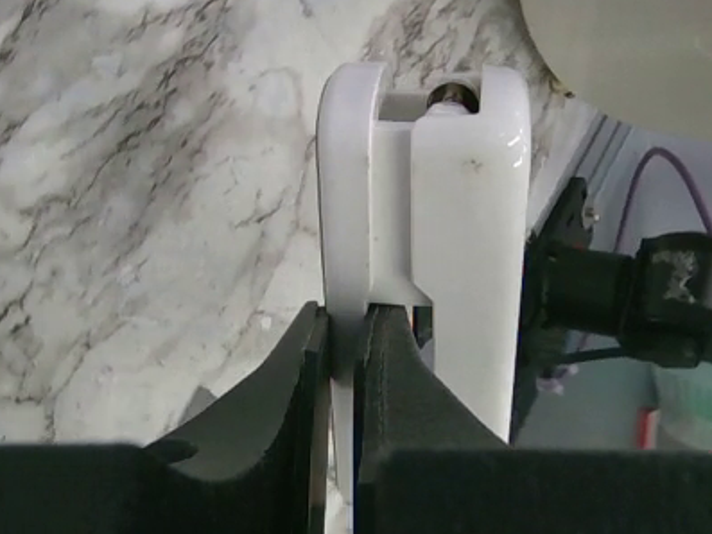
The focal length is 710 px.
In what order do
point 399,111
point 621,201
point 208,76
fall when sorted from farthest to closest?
point 621,201, point 208,76, point 399,111

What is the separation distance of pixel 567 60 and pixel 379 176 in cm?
37.0

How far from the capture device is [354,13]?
12.34 inches

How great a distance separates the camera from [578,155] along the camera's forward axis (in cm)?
58.1

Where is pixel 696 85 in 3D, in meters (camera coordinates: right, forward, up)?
(0.210, 0.418, 0.112)

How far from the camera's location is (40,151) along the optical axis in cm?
20.6

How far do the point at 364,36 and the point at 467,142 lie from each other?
22.3cm

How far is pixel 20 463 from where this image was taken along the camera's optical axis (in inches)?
1.35

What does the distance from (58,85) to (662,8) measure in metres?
0.316

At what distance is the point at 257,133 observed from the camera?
0.907 ft

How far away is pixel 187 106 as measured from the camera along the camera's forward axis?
0.808 feet

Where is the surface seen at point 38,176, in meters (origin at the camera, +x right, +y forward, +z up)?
(-0.092, 0.207, 0.027)

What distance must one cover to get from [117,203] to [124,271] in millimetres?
23

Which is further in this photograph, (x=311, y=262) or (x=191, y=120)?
(x=311, y=262)

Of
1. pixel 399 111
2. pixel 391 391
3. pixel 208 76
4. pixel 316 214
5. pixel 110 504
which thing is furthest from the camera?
pixel 316 214

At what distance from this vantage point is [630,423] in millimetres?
855

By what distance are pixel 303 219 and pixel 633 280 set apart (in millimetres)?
279

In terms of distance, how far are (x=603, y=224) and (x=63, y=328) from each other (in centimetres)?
54.8

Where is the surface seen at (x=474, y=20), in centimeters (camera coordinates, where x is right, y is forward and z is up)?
(7.0, 40.5, 14.5)

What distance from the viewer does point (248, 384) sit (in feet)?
0.327

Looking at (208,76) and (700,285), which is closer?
(208,76)

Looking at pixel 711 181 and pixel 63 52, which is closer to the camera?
pixel 63 52

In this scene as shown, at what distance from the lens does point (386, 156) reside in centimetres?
12.2
